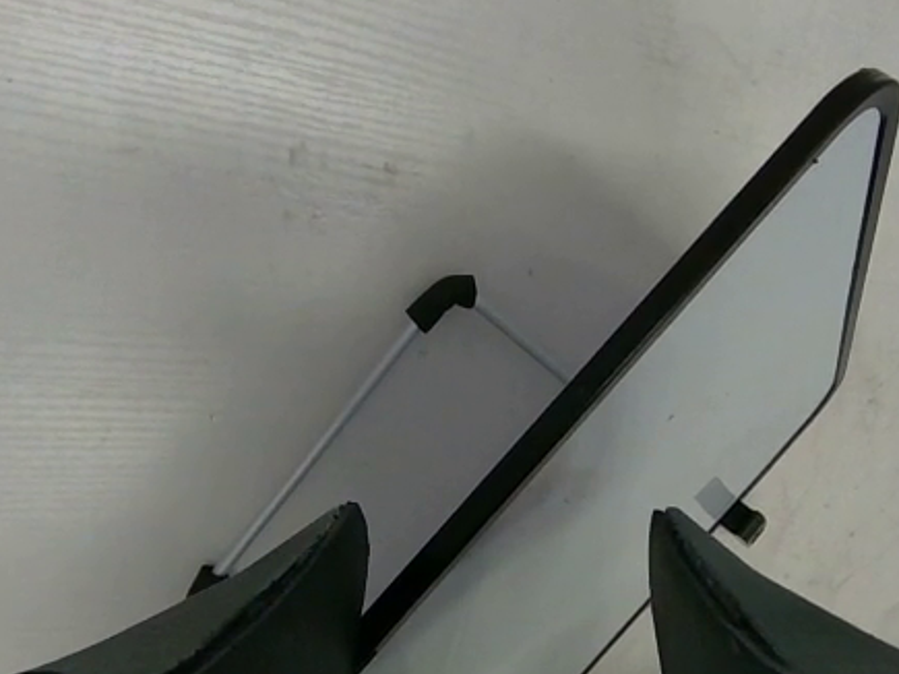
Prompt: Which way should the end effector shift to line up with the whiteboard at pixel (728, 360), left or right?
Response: right

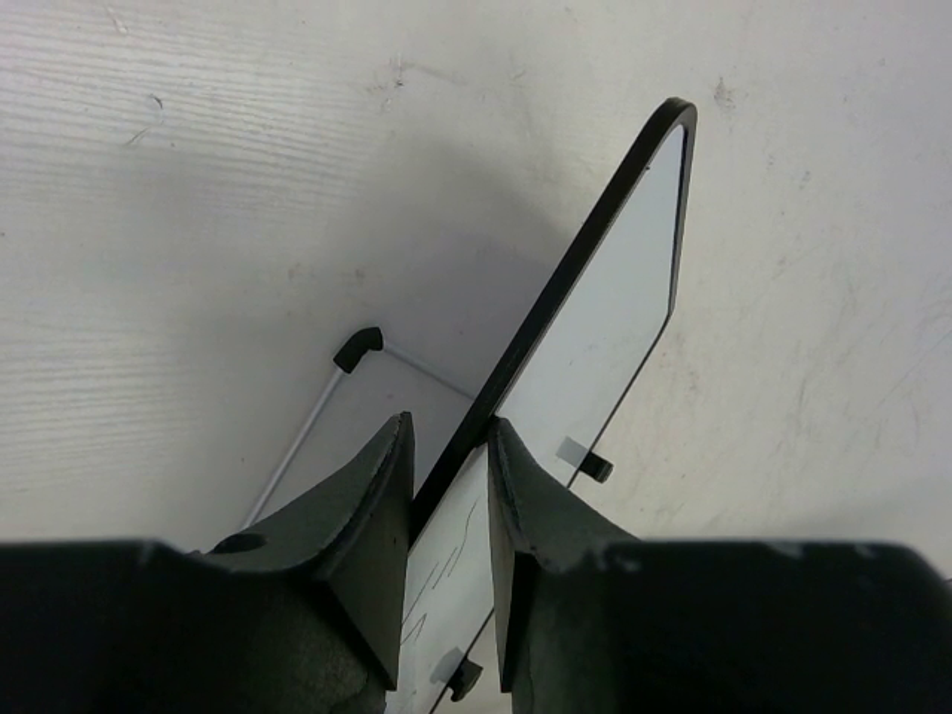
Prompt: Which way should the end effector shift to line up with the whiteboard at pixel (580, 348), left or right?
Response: right

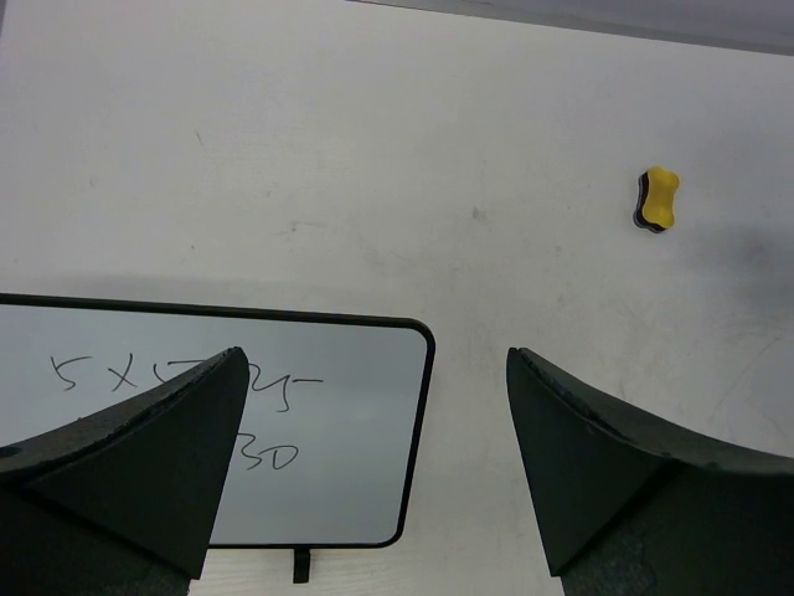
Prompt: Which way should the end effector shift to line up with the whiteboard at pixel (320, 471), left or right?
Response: left

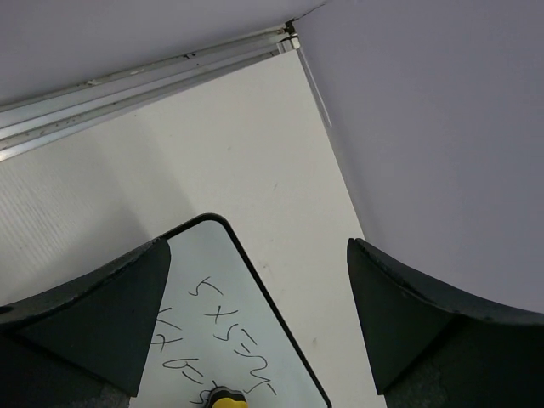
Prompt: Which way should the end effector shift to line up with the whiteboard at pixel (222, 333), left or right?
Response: left

